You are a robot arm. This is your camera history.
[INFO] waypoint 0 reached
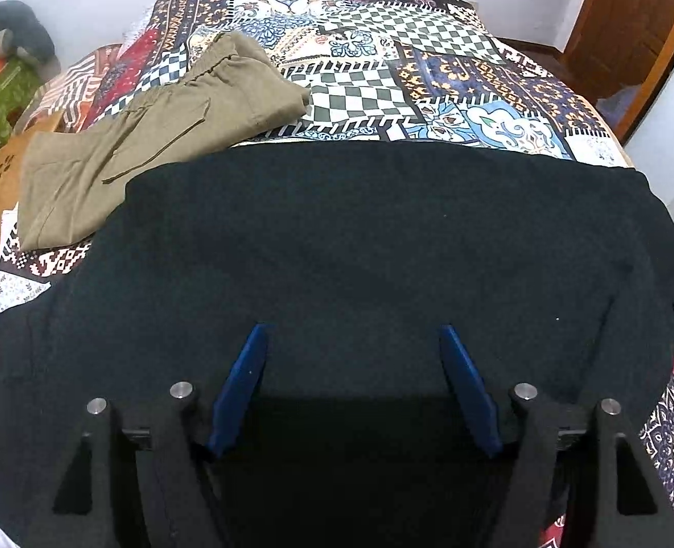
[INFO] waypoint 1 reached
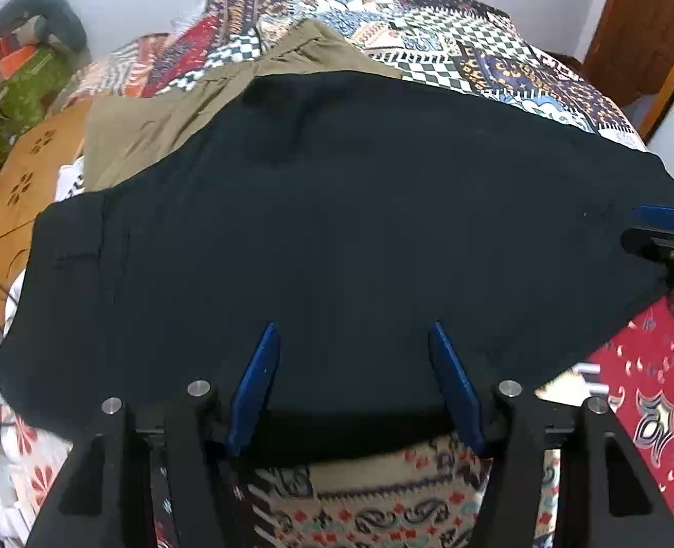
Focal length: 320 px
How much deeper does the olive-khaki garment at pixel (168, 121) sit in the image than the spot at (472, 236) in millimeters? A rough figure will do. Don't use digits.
One hundred twenty-three millimetres.
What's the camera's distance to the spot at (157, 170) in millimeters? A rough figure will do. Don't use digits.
Two hundred six millimetres.
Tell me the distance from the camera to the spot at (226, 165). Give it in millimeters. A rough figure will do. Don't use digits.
One hundred eighty-six millimetres.
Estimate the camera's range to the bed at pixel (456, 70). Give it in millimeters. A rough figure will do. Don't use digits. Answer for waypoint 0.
Two hundred sixty-seven millimetres.
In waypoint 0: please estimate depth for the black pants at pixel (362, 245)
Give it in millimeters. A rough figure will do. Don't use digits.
One hundred forty millimetres.
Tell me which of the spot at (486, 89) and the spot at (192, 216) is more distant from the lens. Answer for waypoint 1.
The spot at (486, 89).
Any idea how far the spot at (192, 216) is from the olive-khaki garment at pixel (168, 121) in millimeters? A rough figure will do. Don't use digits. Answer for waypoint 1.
One hundred seventy-one millimetres.
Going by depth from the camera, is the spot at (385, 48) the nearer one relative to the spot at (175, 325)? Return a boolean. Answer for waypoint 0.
False
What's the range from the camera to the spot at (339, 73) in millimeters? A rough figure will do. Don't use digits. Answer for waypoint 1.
One hundred ninety-five millimetres.
